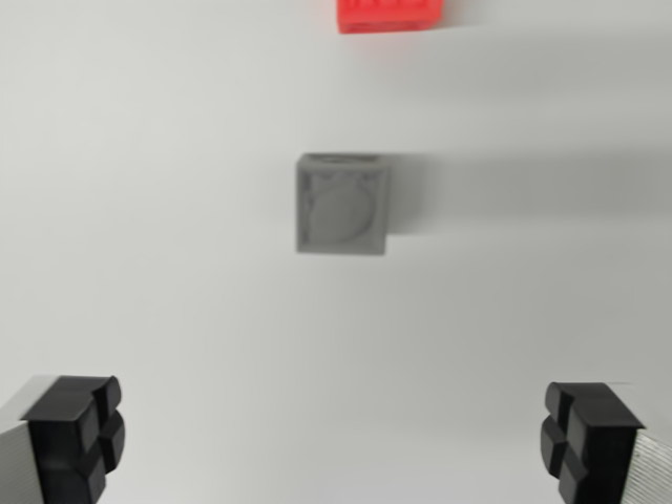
What's the z-distance of the spot at pixel (419,330) from the camera, in cm? A rough figure will do. Answer: 38
Tell me how far into the scene the spot at pixel (341,98) sits, measured from the camera. I need it in cm. A rough figure will do. Answer: 34
Does the gap between the lens and the spot at pixel (578,95) exceed 70 cm? Answer: no
